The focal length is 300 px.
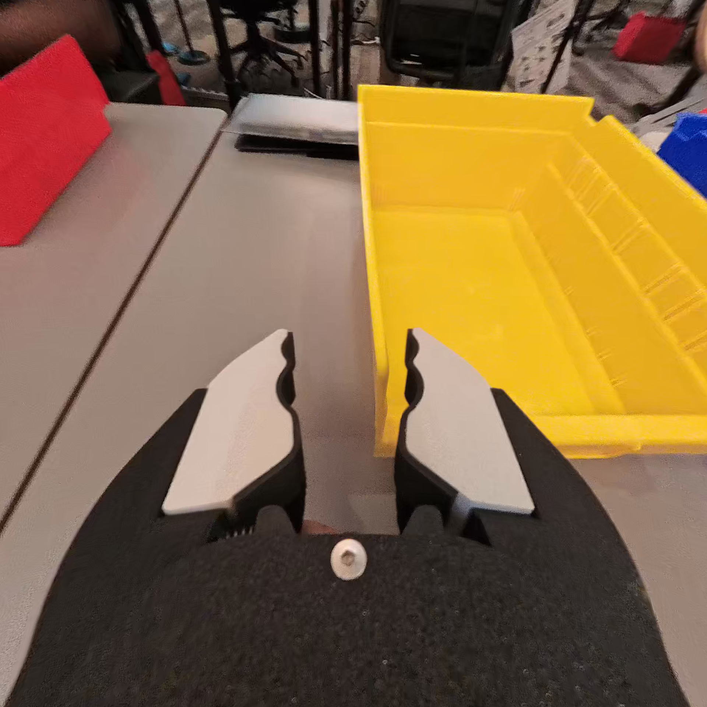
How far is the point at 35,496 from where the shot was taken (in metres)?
0.173

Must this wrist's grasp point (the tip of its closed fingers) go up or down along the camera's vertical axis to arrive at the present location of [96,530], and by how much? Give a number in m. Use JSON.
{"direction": "down", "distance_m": 0.043}

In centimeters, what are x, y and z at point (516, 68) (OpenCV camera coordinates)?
(96.0, -167.4, 174.4)

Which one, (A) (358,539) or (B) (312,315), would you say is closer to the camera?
(A) (358,539)

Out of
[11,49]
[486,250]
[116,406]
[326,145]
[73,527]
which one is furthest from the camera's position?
[11,49]

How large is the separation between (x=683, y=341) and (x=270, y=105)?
0.500 meters

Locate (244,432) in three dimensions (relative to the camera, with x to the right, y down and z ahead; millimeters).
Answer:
(-28, 20, 77)

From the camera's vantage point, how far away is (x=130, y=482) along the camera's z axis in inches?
2.55

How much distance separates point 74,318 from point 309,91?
2584 mm

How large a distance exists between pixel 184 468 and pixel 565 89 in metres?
3.709

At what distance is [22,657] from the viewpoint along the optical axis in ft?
0.453

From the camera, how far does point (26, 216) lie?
1.026 feet

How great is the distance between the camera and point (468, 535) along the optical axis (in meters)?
0.064

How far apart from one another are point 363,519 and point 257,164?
0.408 metres

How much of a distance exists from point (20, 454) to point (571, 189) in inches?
18.97

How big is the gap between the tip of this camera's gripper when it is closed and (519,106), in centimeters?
28.3

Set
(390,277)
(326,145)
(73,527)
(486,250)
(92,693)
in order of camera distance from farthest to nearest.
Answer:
(326,145) > (486,250) > (390,277) > (73,527) > (92,693)

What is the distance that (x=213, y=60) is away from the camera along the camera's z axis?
2.443 metres

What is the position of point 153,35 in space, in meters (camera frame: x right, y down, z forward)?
(-1.235, -1.964, 1.830)

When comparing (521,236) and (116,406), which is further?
(521,236)

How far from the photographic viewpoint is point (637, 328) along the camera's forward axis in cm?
21.1

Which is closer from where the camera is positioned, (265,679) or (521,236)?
(265,679)

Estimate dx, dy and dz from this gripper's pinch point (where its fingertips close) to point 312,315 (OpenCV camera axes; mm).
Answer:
(-34, -23, 109)

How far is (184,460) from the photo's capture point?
70mm

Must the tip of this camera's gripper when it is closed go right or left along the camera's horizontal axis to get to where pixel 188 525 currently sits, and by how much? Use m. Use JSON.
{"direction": "left", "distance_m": 0.031}

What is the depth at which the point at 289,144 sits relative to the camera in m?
0.394

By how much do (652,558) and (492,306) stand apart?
7.56 inches
